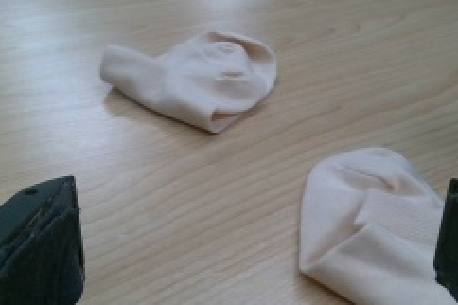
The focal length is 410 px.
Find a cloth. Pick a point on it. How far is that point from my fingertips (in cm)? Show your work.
Where the fingertips would meet: pixel (252, 218), depth ≈ 11.4 cm
Cloth: pixel (211, 78), depth ≈ 24.6 cm
Forward = object depth - fingertip depth = 24.6 - 11.4 = 13.2 cm
Right of the fingertips ≈ -1.4 cm
Down from the fingertips ≈ -7.5 cm
Total distance = √(forward² + right² + down²) = √(13.2² + (-1.4)² + (-7.5)²) = 15.2 cm
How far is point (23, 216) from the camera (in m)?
0.075
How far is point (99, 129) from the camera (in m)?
0.228
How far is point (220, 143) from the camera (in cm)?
23.0
